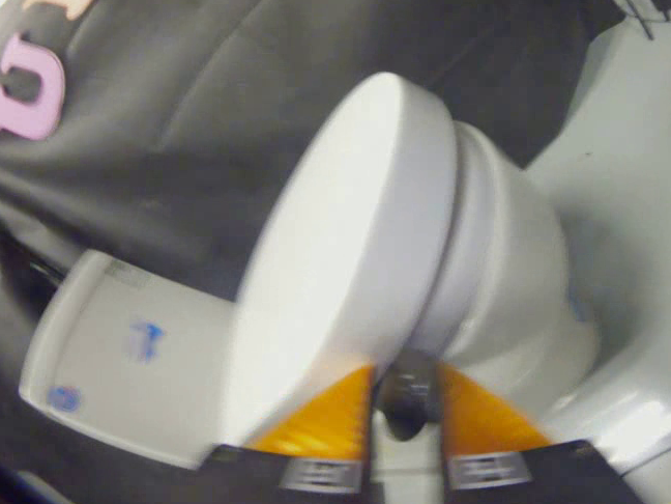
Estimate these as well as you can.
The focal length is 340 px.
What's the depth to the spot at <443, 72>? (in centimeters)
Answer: Roughly 49.9 centimeters
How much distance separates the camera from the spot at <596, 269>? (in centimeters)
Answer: Roughly 42.4 centimeters
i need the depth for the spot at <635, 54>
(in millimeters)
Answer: Roughly 410 millimeters
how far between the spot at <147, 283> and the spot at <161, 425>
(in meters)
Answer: Roughly 0.253 meters
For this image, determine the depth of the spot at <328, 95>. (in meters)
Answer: Roughly 0.541 meters
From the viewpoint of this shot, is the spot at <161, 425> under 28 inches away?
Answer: Yes
